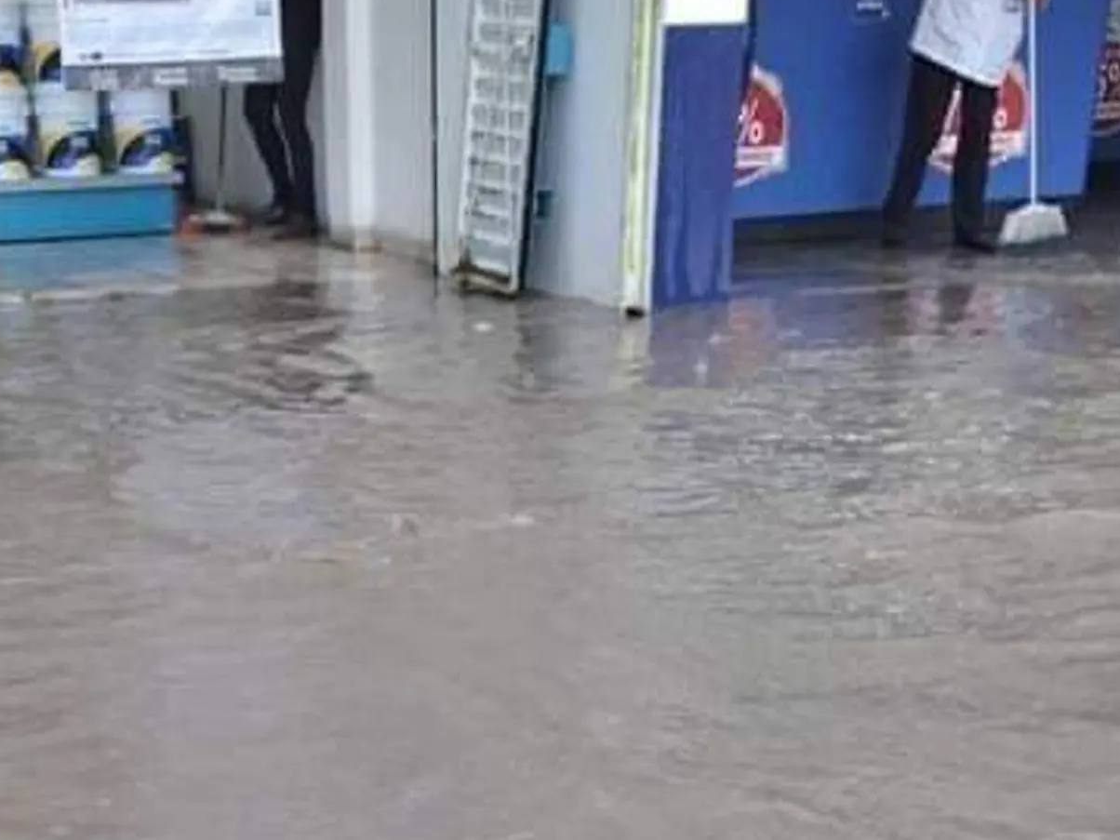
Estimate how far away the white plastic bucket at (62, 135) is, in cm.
694.5
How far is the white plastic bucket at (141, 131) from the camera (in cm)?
709.8
